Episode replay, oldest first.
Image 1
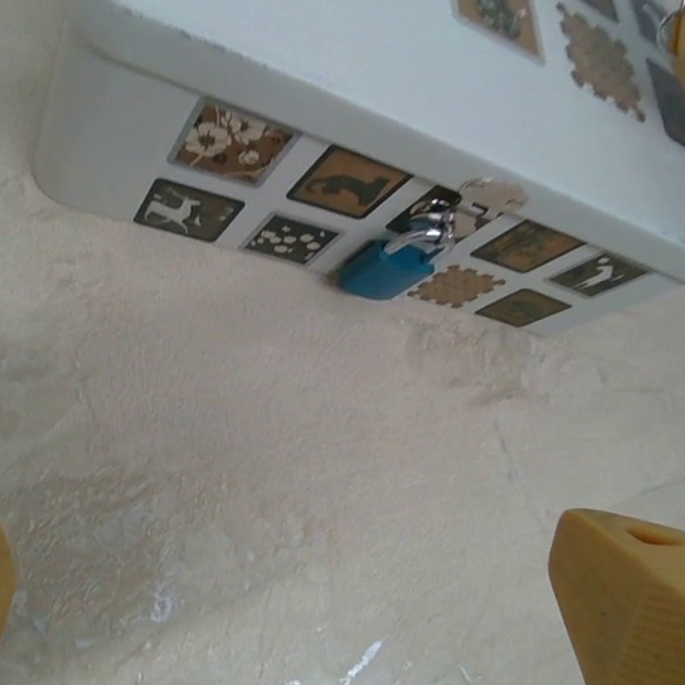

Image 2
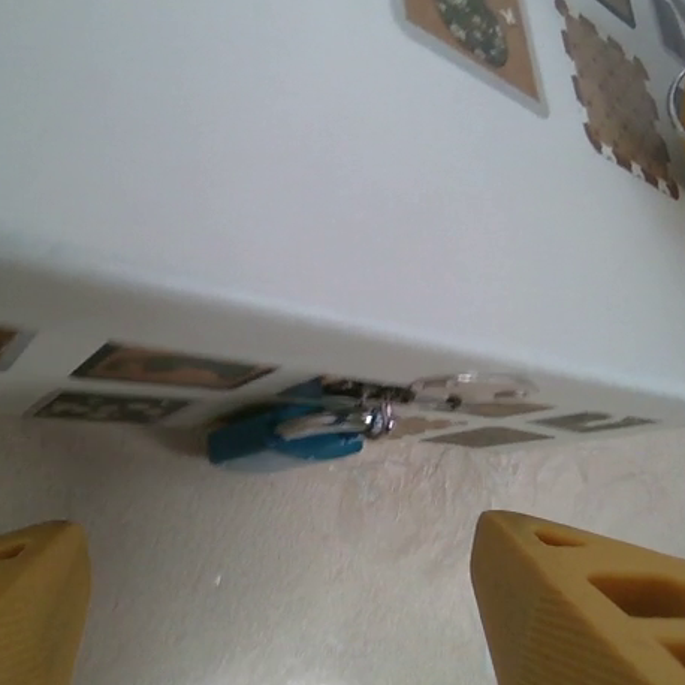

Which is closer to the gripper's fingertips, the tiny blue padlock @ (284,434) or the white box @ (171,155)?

That would be the tiny blue padlock.

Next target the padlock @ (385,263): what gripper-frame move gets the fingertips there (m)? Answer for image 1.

Travel 0.037m to the right, 0.005m up and 0.118m forward.

